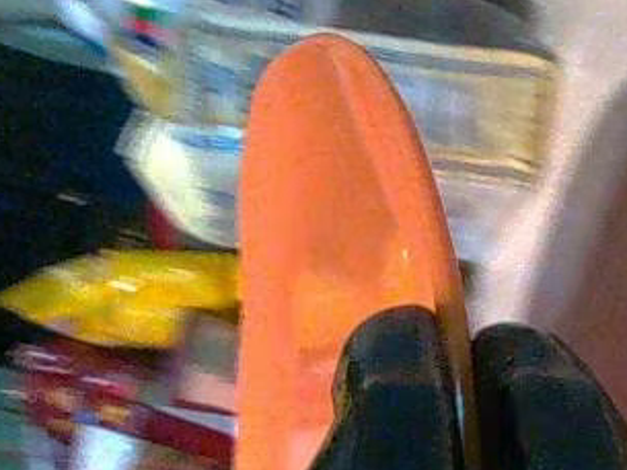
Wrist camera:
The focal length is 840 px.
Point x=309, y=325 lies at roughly 23.2cm from the camera.
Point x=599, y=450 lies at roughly 6.5cm from the camera.
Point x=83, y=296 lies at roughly 58.0cm from the camera.
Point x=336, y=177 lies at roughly 19.4cm from the camera.
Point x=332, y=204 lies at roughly 20.1cm from the camera.
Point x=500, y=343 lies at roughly 8.5cm from the camera.
